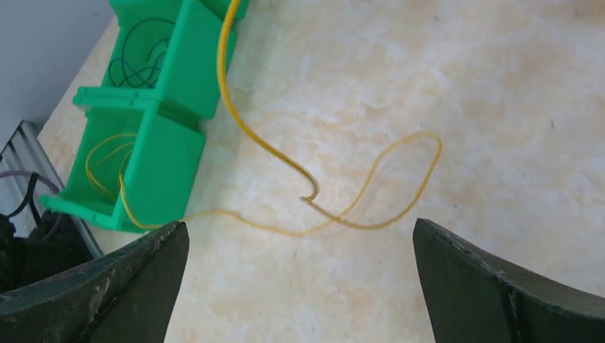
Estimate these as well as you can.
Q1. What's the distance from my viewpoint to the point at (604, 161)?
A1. 0.237 meters.

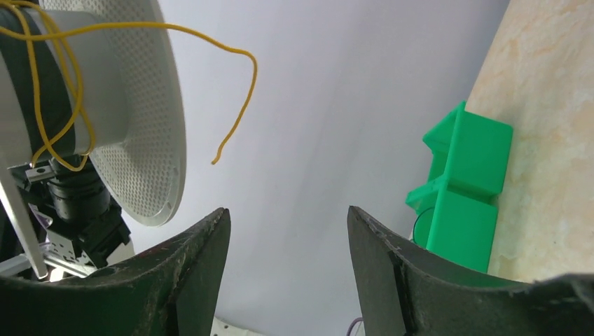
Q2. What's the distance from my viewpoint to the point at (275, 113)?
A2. 0.730 meters.

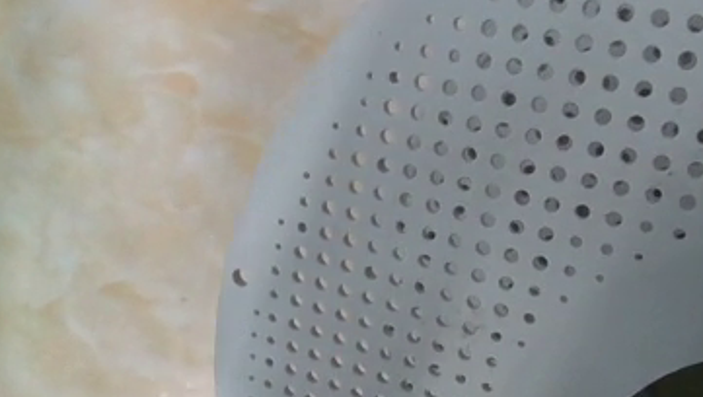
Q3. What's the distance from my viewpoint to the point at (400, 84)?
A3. 0.131 meters.

